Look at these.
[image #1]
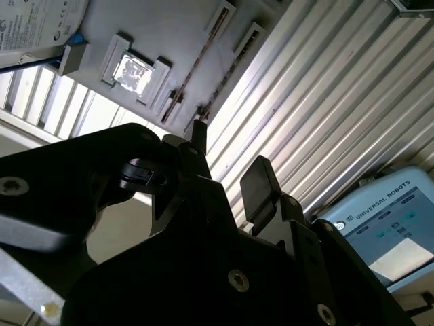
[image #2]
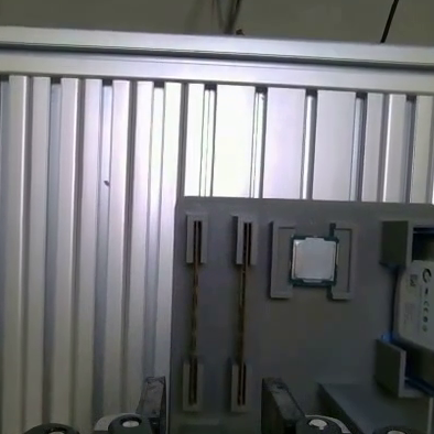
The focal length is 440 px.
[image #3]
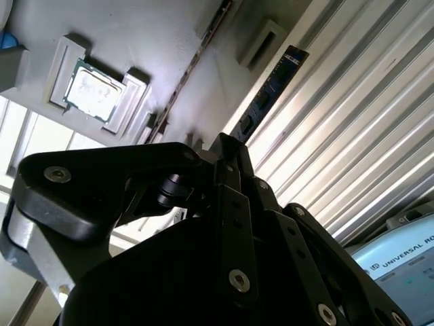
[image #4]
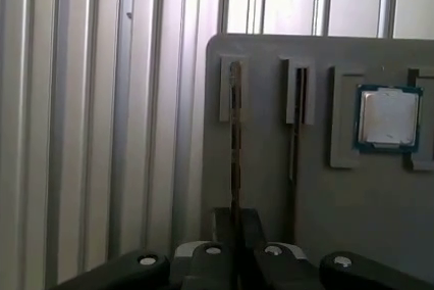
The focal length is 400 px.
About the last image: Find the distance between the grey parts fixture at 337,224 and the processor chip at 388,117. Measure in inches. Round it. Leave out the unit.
3
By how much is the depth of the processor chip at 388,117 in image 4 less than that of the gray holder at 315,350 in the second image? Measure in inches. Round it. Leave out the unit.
4
